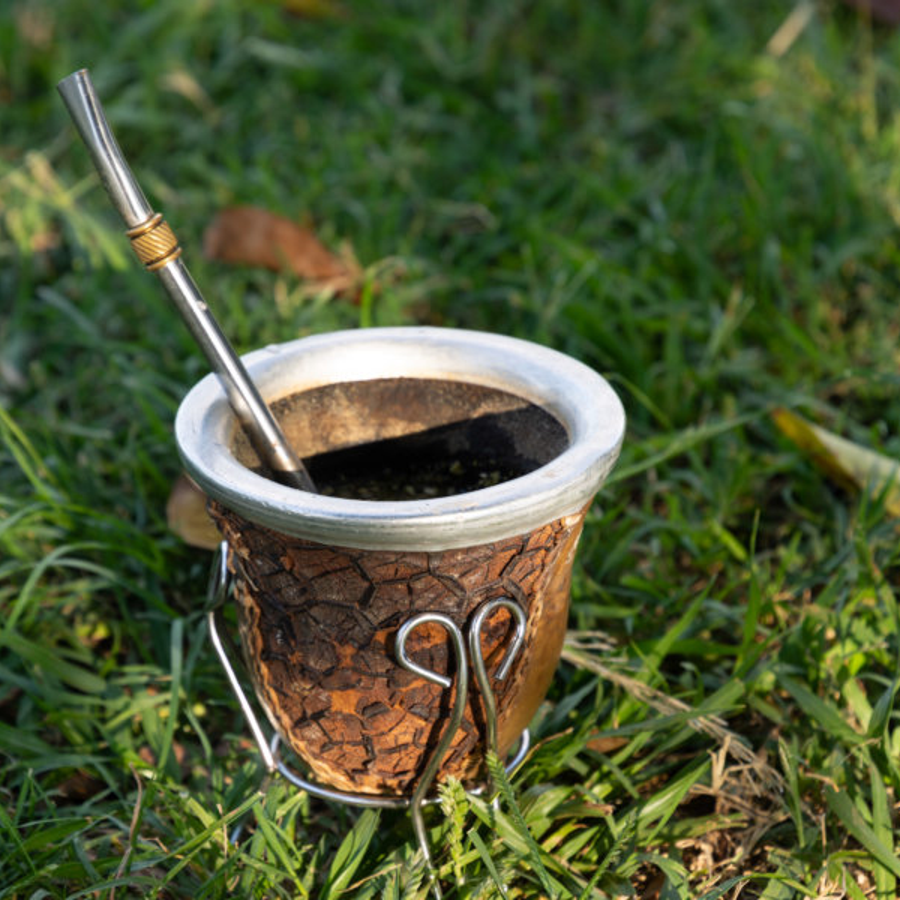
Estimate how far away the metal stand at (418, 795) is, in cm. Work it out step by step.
Edge pixels: (223, 542), (440, 899)
Actual span: about 9.6 cm
Span in pixels = sqrt((440 - 223)^2 + (899 - 542)^2) = 418 px
Focal length: about 2740 px
Depth = focal length * actual span / span in pixels = 2740 * 9.6 / 418 = 62.9 cm
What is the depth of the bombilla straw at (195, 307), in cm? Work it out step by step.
Edge pixels: (65, 79), (288, 486)
Actual span: about 10.6 cm
Span in pixels = sqrt((288 - 65)^2 + (486 - 79)^2) = 464 px
Depth = focal length * actual span / span in pixels = 2740 * 10.6 / 464 = 62.6 cm
